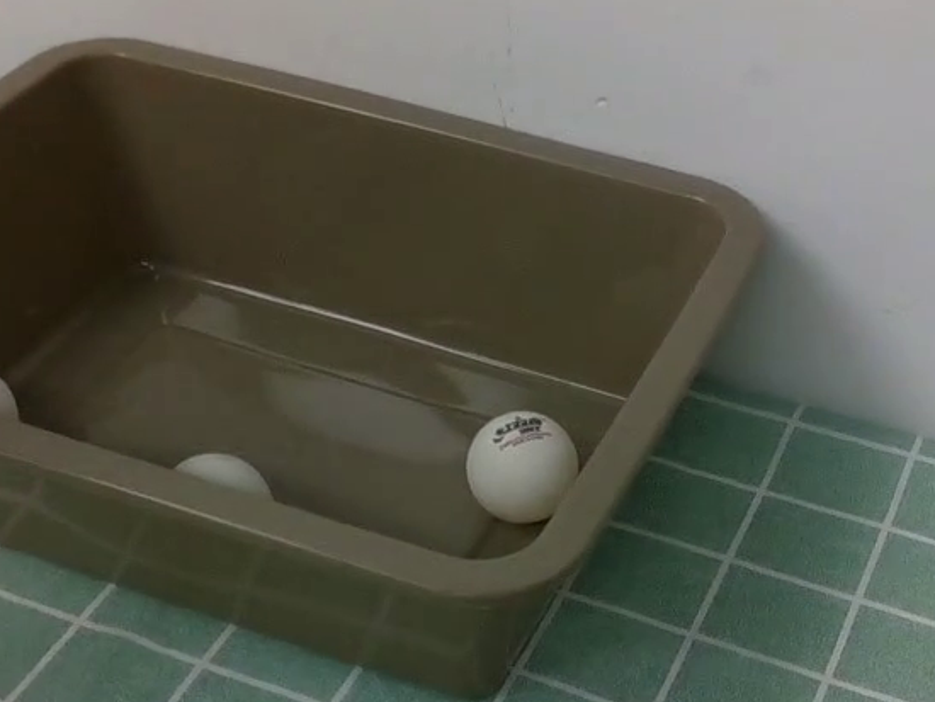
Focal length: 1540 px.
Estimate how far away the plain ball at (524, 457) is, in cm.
55.4
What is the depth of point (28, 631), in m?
0.518
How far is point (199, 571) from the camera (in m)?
0.497
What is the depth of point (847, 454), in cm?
59.5
